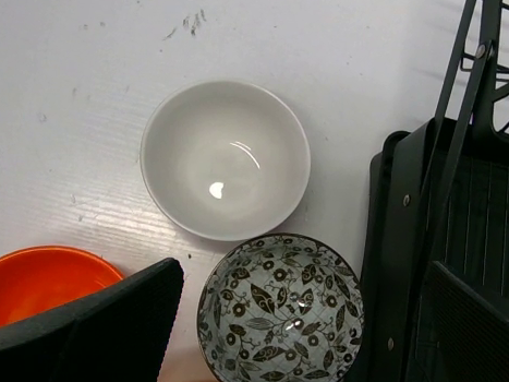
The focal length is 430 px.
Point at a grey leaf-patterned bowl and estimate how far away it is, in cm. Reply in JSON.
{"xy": [281, 305], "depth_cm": 34.0}
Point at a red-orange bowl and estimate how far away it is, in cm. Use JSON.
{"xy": [29, 281], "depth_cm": 27.5}
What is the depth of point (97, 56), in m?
0.34
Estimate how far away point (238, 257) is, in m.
0.30
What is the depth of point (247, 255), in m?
0.31
